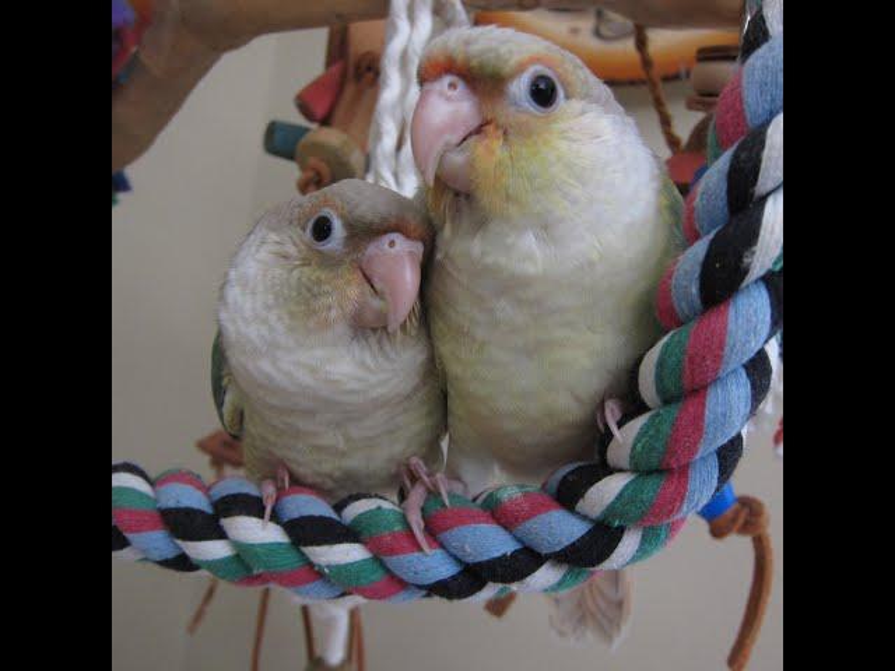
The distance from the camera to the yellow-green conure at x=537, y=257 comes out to 26 centimetres.
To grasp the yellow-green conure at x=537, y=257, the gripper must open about 7 centimetres.
